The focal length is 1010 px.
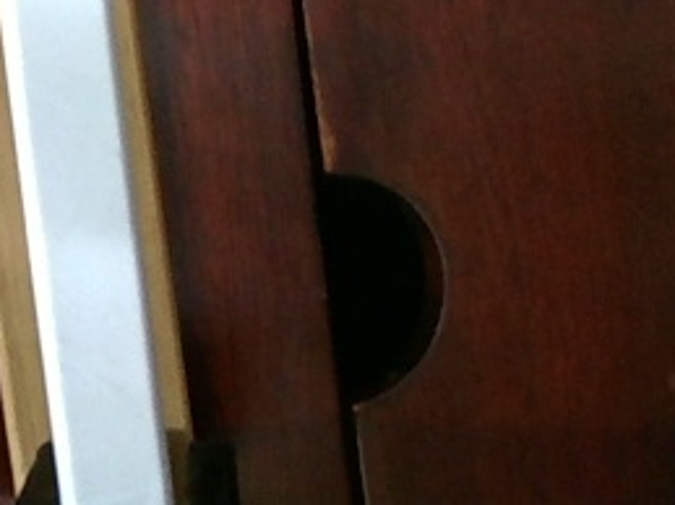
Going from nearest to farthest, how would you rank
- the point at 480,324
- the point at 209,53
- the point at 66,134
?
1. the point at 66,134
2. the point at 209,53
3. the point at 480,324

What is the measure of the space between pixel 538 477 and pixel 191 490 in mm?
75

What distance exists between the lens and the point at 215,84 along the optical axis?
162mm

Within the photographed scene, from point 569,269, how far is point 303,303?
1.94 inches

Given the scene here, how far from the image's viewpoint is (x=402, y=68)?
17.1 centimetres

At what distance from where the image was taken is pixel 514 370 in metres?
0.188

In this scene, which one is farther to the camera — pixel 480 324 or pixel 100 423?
pixel 480 324

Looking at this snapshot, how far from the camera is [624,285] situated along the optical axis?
7.55 inches

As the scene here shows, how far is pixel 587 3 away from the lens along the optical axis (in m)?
0.180

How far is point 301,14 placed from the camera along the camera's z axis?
16.5 cm

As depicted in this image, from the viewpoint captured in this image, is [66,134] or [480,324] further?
[480,324]

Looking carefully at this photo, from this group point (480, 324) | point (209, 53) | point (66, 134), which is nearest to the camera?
point (66, 134)

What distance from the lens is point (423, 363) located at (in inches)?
7.18

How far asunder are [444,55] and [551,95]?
2.1 centimetres

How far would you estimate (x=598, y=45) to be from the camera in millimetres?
182

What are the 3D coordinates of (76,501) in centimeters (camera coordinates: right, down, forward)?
(-3.5, 3.3, 13.7)

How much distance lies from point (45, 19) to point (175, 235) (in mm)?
48

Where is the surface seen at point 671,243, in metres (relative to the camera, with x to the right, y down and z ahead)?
(0.060, -0.002, 0.193)

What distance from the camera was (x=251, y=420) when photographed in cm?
17.4

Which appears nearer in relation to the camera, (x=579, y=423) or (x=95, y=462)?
(x=95, y=462)

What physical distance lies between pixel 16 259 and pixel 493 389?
87 millimetres

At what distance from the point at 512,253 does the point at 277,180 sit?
0.147 ft

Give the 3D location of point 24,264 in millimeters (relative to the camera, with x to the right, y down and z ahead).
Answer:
(-49, 2, 154)
